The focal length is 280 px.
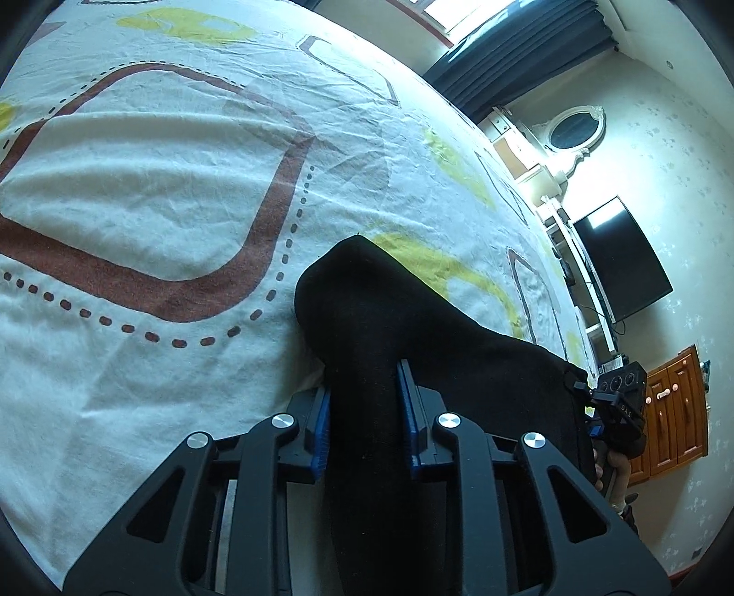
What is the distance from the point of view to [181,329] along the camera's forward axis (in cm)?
9.3

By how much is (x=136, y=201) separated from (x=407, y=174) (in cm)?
26.9

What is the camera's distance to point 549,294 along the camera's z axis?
520 millimetres

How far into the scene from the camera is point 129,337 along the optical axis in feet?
0.251

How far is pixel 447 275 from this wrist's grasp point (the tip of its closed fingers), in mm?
140

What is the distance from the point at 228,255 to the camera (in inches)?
4.72

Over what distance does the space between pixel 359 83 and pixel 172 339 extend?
1.568 feet

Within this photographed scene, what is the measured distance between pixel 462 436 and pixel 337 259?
0.283 ft

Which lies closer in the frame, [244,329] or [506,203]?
[244,329]

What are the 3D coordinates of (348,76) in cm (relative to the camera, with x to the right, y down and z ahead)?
(-3.0, -36.7, 36.6)

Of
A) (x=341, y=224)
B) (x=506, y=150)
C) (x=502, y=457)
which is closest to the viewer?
(x=502, y=457)

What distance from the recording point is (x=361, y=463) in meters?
0.086

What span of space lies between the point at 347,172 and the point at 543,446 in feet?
0.729

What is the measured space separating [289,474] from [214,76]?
0.289 meters

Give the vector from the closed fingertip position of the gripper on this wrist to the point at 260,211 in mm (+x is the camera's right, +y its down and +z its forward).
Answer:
(-58, -81, 12)

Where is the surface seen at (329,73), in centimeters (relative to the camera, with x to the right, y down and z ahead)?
(-5.5, -33.6, 32.5)

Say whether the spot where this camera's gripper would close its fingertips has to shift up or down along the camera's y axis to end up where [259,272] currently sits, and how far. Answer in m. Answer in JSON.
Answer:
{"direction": "up", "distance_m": 0.046}

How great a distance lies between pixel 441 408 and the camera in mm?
84

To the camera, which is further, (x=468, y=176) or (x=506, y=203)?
(x=506, y=203)

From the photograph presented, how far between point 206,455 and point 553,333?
0.530 metres

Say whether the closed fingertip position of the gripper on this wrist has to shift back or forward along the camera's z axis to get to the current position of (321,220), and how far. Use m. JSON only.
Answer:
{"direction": "forward", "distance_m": 0.040}

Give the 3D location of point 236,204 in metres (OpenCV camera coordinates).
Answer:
(-0.070, -0.049, 0.134)

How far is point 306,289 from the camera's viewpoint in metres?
0.123

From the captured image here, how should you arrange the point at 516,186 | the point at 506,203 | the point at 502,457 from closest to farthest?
the point at 502,457
the point at 506,203
the point at 516,186

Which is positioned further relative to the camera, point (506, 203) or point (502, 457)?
point (506, 203)

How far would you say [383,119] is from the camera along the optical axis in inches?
13.52

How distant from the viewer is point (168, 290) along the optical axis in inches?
3.72
